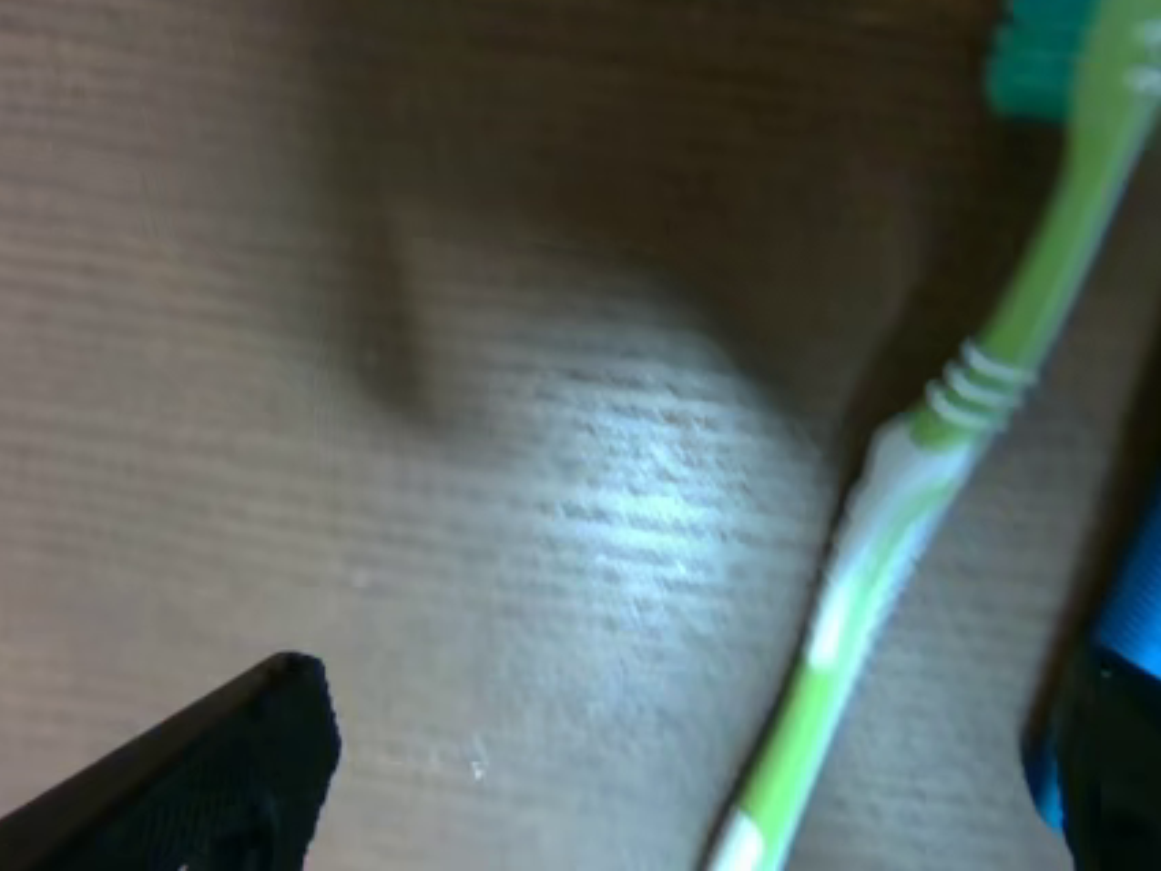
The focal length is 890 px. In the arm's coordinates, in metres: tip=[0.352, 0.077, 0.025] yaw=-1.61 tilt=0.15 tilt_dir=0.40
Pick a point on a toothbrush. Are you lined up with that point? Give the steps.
Toothbrush: at (1096, 69)
Going straight down, the gripper lands at: (680, 536)
Gap right in the image: about 0.044 m
Gap up in the image: about 0.065 m
Image right, in the arm's axes = (cos(yaw), sin(yaw)) = (cos(-1.61), sin(-1.61)) = (-0.039, -0.999)
Image up, in the arm's axes = (-sin(yaw), cos(yaw)) = (0.999, -0.039)
Move = gap right * image right + gap up * image up = 0.044 * (-0.039, -0.999) + 0.065 * (0.999, -0.039) = (0.063, -0.046) m
Goal = tip + move = (0.352, 0.077) + (0.063, -0.046) = (0.415, 0.031) m
Distance to move = sqrt(0.063^2 + (-0.046)^2) = 0.078 m
Lined up (within 0.02 m)? 0.078 >= 0.02, so no
